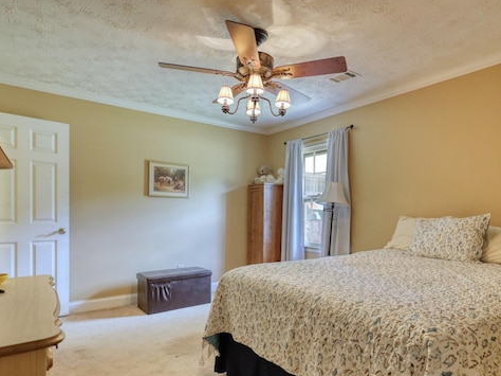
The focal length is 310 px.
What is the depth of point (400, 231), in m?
2.996
